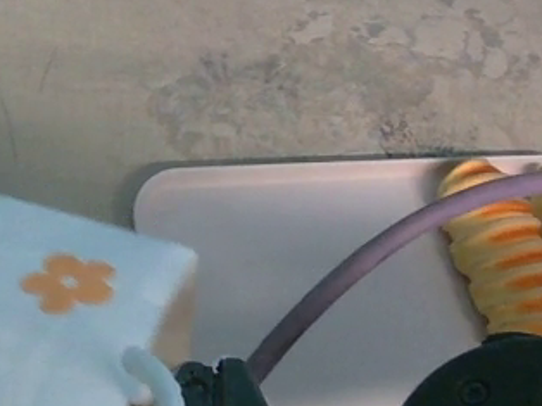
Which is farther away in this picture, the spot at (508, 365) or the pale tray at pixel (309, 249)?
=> the pale tray at pixel (309, 249)
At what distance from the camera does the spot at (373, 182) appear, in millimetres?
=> 496 mm
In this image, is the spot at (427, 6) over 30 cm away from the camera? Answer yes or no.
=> yes
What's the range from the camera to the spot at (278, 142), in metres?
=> 0.482 m
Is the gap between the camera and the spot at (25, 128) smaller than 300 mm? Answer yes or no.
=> no
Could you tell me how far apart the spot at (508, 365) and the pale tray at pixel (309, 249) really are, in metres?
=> 0.308 m
